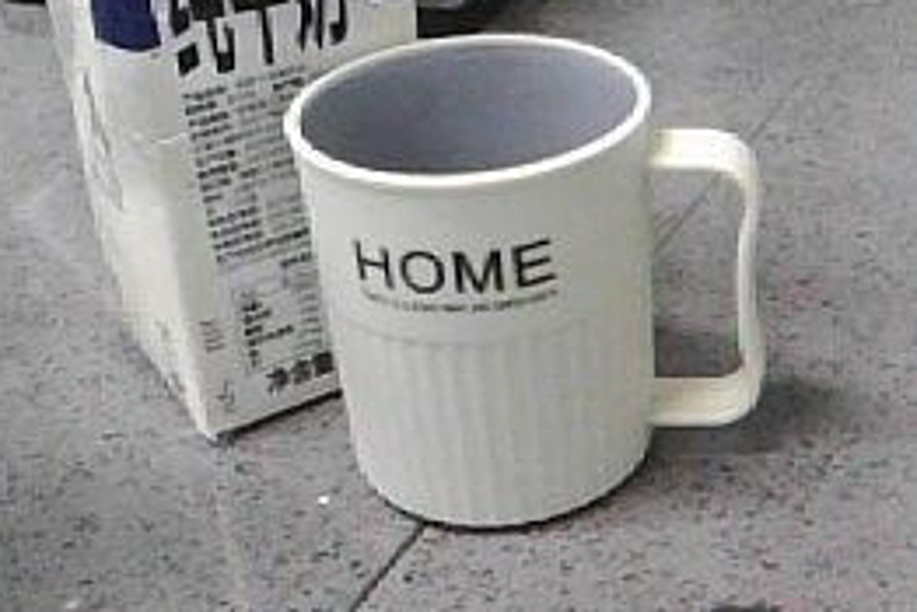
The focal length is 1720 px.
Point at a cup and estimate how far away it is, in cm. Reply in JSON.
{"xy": [537, 414], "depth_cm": 39.6}
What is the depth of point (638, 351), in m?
0.413
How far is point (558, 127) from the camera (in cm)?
42.3
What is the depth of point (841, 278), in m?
0.511
